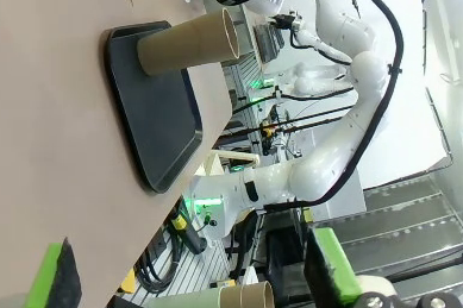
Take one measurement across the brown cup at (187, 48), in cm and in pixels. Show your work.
True size ≈ 7.1 cm
Edges: (181, 24), (193, 66)
Size in the image = √((193 − 181)² + (66 − 24)²) = 44 px
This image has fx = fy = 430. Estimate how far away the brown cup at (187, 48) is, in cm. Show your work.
Depth = focal length × true size / size in the image = 430 × 7.1 / 44 = 69.4 cm
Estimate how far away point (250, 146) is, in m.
2.668
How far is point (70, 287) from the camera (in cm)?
11.6
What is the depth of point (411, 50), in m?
3.543
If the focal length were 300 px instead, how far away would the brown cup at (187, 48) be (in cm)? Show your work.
Depth = focal length × true size / size in the image = 300 × 7.1 / 44 = 48.4 cm
